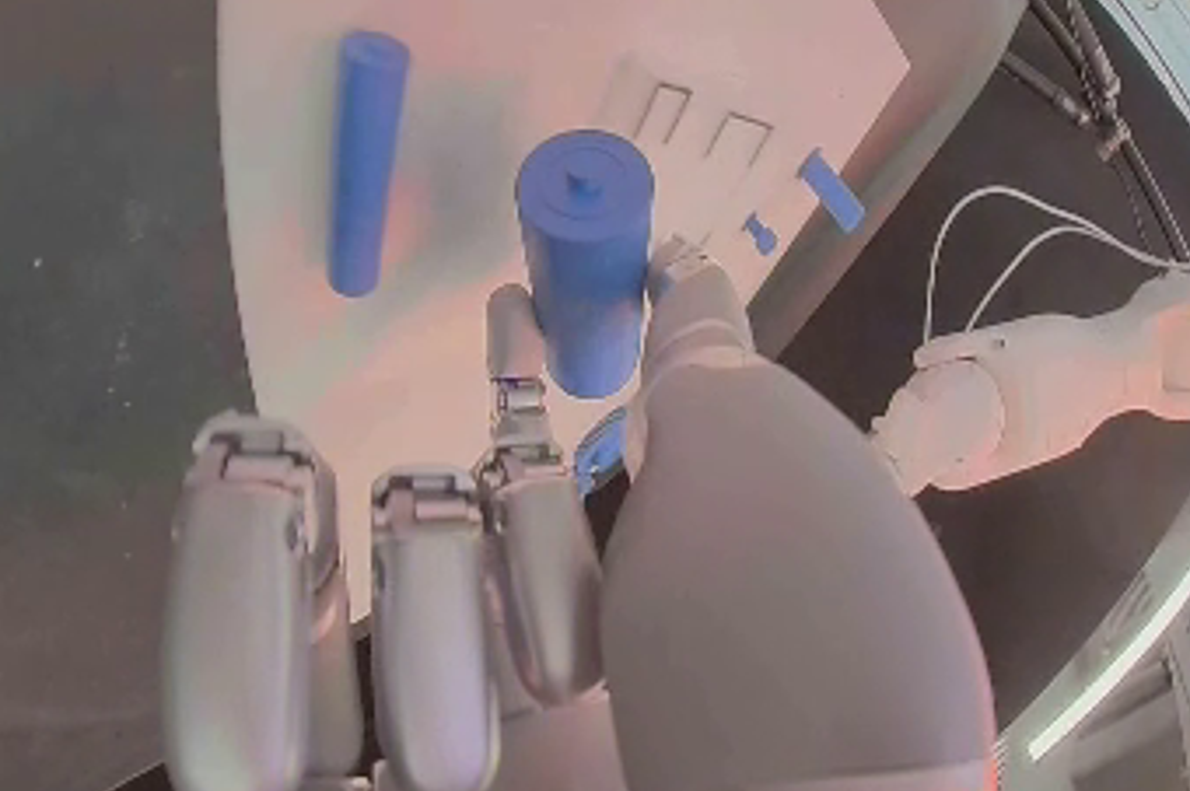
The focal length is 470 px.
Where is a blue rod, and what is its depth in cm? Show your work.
Location: (369, 162)
Endpoints: (352, 296), (376, 31)
Apparent span = sqrt((376 - 352)**2 + (296 - 31)**2) = 266 px
Actual span ~ 5.0 cm
Distance from the camera = focal length * actual span / apparent span = 470 * 5.0 / 266 = 8.8 cm
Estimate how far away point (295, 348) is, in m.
0.120
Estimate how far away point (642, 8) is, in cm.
11.8
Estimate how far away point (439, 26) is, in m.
0.086
